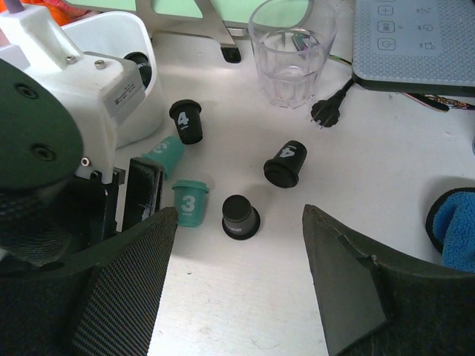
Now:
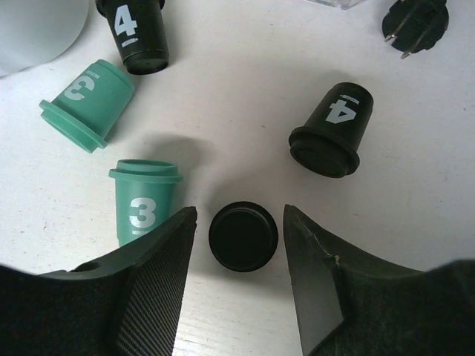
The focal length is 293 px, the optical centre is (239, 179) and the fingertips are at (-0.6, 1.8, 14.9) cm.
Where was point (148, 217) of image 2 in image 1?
[190, 206]
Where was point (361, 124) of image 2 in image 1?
[298, 158]
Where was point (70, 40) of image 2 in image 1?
[153, 130]
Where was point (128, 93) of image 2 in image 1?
[182, 151]
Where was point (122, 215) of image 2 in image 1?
[177, 205]
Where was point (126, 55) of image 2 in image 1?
[182, 134]
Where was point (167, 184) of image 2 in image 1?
[201, 190]
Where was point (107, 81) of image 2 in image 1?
[173, 144]
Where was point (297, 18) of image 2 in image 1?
[268, 114]
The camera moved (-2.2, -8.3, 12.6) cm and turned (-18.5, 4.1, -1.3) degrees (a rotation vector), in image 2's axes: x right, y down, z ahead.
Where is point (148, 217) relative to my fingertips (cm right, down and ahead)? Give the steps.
Match in image 1: (190, 206)
Lens distortion: small
Corrected for the turn = (190, 206) rotated by (18.5, -4.1, 1.3) degrees = (167, 108)
Parallax in y = 108 - 217 = -109 px
Pixels from centre = 108 - 179 = -71 px
Depth = (focal length × move down - pixels from centre × move ahead) / parallax = (293 × (-8.3) - (-71) × 12.6) / (-109) = (-2431.9 - (-894.6)) / (-109) = -1537.3 / (-109) = 14.1 cm
Right of the camera = (x - centre x) × depth / focal length = (148 - 239) × 14.1 / 293 = -4.4 cm
Down from the camera = (y - centre y) × depth / focal length = (217 - 179) × 14.1 / 293 = 1.8 cm
Offset = (right, down, depth) - fingertips = (-4.4, 1.8, 14.1) - (-0.6, 1.8, 14.9) = (-3.8, 0.0, -0.8) cm
If I closed now, would that point be between the fingertips? maybe
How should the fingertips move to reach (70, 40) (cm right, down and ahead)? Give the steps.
Match in image 1: (153, 130)
Lens distortion: small
Corrected for the turn = (153, 130) rotated by (18.5, -4.1, 1.3) degrees = (120, 18)
Parallax in x = 120 - 70 = 50 px
Pixels from centre = 120 - 239 = -119 px
Depth = (focal length × move right - pixels from centre × move ahead) / parallax = (293 × (-2.2) - (-119) × 12.6) / 50 = (-644.6 - (-1499.4)) / 50 = 854.8 / 50 = 17.1 cm
Right of the camera ≈ -10.1 cm
Down from the camera ≈ -8.3 cm
Offset = (right, down, depth) - fingertips = (-10.1, -8.3, 17.1) - (-0.6, 1.8, 14.9) = (-9.5, -10.1, 2.2) cm
If I closed now, would that point be between the fingertips? no
